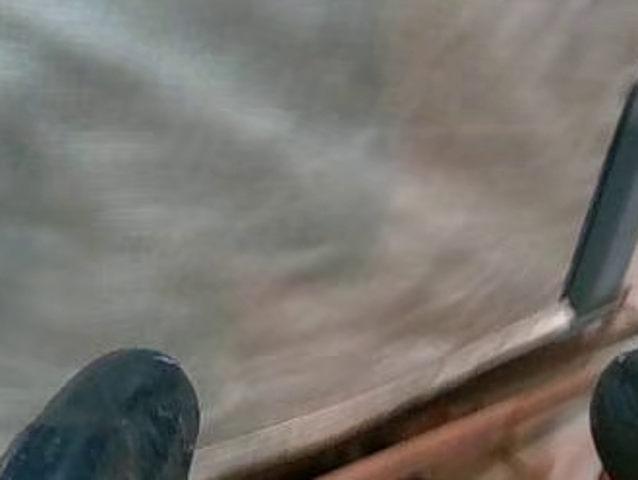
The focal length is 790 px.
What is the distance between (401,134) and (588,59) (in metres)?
0.116

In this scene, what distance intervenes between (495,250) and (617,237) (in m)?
0.146

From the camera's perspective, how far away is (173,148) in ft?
0.691

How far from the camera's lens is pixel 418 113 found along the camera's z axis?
267 millimetres

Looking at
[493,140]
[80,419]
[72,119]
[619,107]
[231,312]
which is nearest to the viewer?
[80,419]

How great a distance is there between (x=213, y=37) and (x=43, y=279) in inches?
3.01

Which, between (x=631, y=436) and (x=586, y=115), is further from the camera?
(x=586, y=115)

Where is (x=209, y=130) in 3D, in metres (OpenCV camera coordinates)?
(-0.030, -0.029, 0.216)

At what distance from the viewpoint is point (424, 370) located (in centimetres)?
32.3

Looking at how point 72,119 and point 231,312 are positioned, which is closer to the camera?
point 72,119

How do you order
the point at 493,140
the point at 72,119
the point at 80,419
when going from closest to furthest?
the point at 80,419, the point at 72,119, the point at 493,140

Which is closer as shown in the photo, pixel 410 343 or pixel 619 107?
pixel 410 343

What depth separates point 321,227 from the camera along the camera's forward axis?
255 mm

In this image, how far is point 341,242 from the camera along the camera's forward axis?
0.263 meters

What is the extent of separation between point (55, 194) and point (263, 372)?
0.312 feet

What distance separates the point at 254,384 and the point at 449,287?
100mm

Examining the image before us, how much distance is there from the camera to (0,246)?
0.195 meters

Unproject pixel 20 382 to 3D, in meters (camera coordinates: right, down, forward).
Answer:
(-0.079, 0.038, 0.205)

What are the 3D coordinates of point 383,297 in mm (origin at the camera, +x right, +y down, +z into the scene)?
(24, 22, 289)

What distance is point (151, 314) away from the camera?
0.221 meters

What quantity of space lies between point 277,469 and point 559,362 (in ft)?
0.764

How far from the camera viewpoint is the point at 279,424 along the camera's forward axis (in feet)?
0.891

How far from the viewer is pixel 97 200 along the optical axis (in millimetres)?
202
